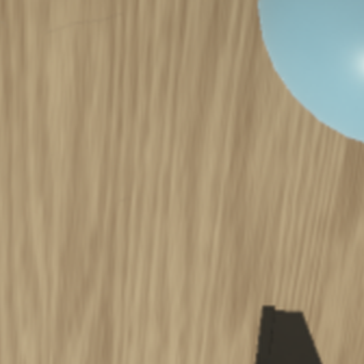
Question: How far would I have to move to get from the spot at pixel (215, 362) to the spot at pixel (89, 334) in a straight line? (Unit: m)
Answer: 0.039 metres

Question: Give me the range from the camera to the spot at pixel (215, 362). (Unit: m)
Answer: 0.284 metres

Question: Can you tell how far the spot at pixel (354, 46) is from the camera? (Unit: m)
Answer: 0.176 metres

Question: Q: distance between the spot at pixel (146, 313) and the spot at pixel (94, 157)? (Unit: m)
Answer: 0.051 metres

